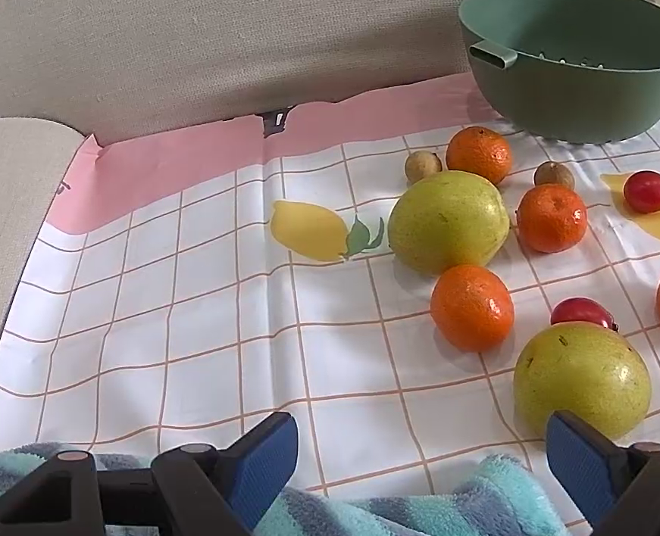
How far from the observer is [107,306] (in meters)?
0.385

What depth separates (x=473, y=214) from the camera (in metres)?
0.296

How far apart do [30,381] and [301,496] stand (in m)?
0.229

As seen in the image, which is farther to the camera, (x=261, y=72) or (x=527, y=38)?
(x=261, y=72)

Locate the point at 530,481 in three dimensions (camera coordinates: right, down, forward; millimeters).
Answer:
(86, 95, 224)

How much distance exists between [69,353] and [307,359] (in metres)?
0.178

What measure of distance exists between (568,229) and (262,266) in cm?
19.2

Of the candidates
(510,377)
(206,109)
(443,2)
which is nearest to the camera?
(510,377)

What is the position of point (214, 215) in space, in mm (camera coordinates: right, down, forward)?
(-86, -39, 413)

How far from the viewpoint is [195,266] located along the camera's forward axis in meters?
0.386

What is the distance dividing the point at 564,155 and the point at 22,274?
0.430 meters

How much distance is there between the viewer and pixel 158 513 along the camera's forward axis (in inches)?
3.59

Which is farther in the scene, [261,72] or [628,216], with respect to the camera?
[261,72]

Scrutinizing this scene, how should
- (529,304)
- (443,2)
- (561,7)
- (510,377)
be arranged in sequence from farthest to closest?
(443,2) > (561,7) > (529,304) > (510,377)

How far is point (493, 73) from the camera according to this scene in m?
0.369

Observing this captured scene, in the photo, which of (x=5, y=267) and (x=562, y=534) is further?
(x=5, y=267)

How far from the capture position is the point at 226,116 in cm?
53.8

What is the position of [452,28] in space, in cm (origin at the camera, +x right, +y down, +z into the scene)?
(11.1, -23.1, 49.8)

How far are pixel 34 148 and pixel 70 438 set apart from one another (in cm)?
31.7

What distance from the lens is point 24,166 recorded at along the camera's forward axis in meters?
0.475

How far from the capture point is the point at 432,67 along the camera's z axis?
1.697ft

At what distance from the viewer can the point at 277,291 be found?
344mm

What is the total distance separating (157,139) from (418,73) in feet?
0.853
